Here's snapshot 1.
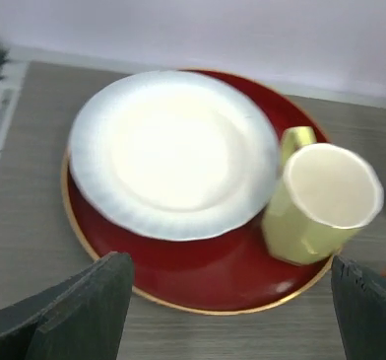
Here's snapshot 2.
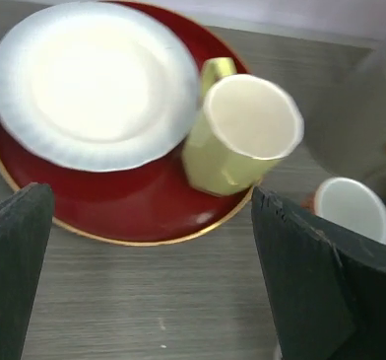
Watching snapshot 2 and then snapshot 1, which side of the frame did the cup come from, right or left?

left

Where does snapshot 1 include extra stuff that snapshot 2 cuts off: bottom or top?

top

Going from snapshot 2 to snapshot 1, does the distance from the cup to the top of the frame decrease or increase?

increase

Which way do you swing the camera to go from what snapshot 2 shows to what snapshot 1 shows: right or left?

left

